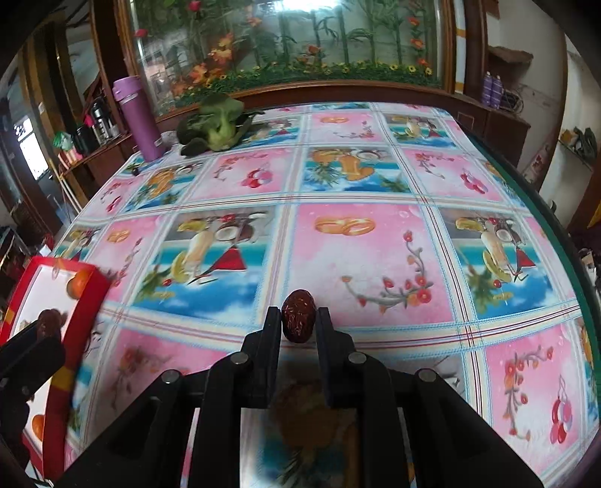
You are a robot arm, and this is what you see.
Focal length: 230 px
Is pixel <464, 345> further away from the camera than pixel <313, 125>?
No.
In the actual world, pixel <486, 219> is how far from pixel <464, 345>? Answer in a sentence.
The vector from pixel <486, 219> to pixel <464, 345> has a length of 0.154m.
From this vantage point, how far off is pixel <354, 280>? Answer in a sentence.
The depth at pixel <354, 280> is 0.166m.
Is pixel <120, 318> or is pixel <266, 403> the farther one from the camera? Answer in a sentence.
Between pixel <120, 318> and pixel <266, 403>, the object deeper in the scene is pixel <120, 318>.
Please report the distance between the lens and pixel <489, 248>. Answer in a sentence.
The depth at pixel <489, 248> is 0.165m.
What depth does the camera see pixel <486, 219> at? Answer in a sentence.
The distance from the camera to pixel <486, 219> comes out to 0.190m.
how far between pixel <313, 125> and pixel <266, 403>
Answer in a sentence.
In the real scene, pixel <313, 125> and pixel <266, 403> are separated by 0.431m, point to point.
